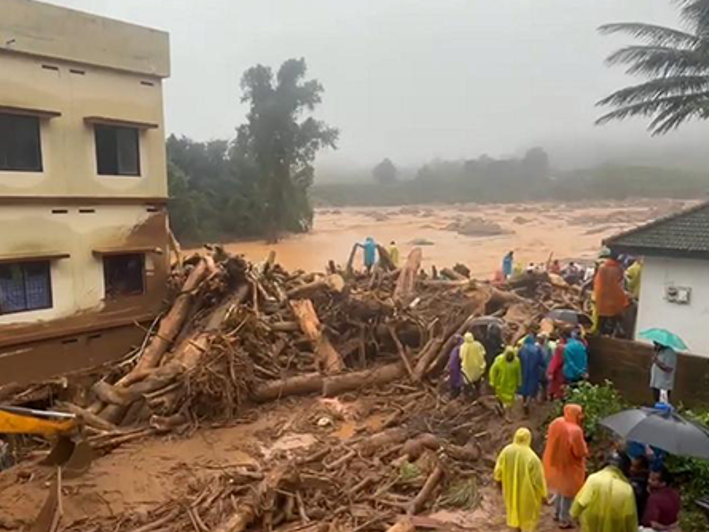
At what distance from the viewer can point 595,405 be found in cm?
958

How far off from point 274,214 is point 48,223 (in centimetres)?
3901

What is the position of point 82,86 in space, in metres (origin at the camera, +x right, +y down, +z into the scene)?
(-7.11, -4.66, 15.56)

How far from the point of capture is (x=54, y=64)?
1497 centimetres

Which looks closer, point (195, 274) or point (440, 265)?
point (195, 274)

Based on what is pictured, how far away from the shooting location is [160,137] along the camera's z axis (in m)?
17.5

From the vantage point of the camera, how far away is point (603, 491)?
593cm

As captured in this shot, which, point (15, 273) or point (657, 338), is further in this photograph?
point (15, 273)

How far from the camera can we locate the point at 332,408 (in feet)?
44.7

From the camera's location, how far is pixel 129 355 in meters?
16.5

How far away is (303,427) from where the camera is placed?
12711mm

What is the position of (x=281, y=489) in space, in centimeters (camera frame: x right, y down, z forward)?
(-106, 323, 856)

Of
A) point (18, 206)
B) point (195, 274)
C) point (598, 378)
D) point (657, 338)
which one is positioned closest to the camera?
point (657, 338)

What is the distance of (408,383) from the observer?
14.6m

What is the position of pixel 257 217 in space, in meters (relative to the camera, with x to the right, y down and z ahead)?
(-8.49, -4.17, 52.44)

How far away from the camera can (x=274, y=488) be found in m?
8.43

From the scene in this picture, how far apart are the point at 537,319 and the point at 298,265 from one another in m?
30.1

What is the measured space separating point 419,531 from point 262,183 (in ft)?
158

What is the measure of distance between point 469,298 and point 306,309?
4.72m

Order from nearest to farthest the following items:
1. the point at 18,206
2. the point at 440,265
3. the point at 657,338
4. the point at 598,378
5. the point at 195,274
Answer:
the point at 657,338
the point at 598,378
the point at 18,206
the point at 195,274
the point at 440,265

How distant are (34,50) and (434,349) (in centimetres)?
1221

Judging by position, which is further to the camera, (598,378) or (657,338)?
(598,378)

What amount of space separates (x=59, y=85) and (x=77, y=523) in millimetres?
11046
